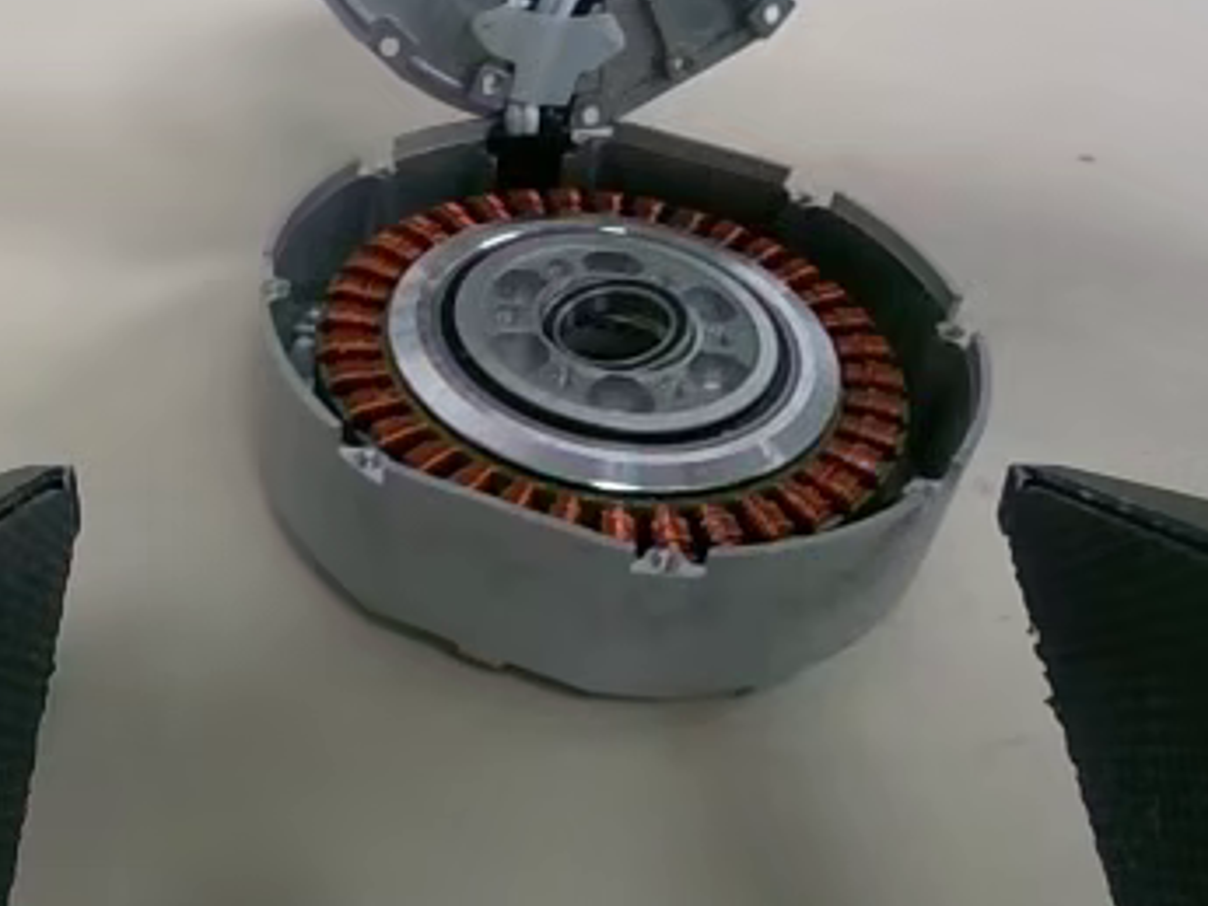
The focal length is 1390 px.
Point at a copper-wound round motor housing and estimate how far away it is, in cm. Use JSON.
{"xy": [579, 575], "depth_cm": 15.1}
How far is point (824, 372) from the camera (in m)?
0.177
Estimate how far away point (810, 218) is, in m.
0.199
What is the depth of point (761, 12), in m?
0.214
